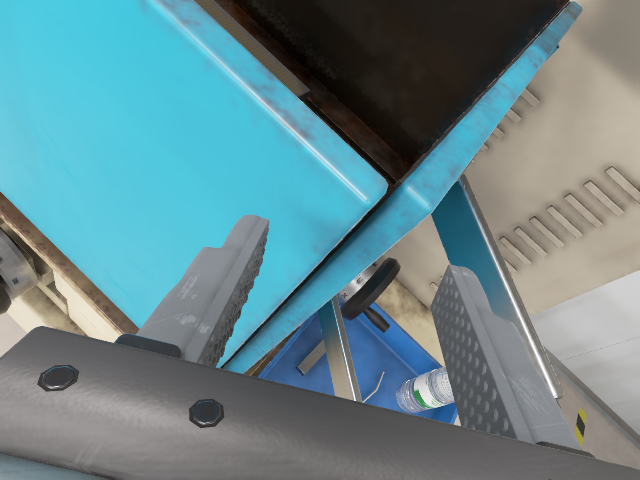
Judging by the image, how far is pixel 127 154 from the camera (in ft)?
0.78

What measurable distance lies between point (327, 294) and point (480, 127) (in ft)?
0.42

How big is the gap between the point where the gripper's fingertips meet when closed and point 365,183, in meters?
0.03

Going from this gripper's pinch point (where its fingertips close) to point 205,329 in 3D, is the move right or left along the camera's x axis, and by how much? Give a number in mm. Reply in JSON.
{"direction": "left", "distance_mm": 37}

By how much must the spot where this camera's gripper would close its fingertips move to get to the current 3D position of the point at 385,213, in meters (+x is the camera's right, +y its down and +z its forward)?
(0.018, -0.021, 0.034)

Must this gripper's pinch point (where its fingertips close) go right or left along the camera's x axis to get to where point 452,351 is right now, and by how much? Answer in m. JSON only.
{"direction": "right", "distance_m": 0.028}

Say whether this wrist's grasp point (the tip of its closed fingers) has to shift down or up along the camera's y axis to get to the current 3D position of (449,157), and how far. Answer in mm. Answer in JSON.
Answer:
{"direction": "up", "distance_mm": 49}

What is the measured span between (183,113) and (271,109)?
5.3 centimetres

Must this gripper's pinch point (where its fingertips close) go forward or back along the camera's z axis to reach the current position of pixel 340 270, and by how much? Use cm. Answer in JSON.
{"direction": "forward", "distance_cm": 7.4}

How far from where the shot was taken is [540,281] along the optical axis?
2.639 feet

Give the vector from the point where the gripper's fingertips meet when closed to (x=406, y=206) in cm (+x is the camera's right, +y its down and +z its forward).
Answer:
(2.5, -2.3, 2.5)

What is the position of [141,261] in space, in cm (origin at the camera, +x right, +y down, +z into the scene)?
(-13.6, 1.6, 31.3)

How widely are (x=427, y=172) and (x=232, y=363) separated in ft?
0.94

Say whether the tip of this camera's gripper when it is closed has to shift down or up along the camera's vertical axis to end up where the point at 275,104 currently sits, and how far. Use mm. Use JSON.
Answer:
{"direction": "up", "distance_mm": 62}

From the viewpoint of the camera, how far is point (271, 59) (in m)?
0.62

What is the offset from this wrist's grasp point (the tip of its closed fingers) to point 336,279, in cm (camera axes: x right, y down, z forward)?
(-0.3, 1.3, 8.0)

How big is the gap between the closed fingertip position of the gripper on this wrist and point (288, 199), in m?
0.05

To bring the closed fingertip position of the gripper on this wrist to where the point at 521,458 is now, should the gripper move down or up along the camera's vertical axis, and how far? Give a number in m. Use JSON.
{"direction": "down", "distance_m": 0.024}

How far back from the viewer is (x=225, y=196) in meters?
0.21

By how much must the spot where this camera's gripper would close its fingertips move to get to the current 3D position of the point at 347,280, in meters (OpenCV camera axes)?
(0.003, 0.014, 0.076)
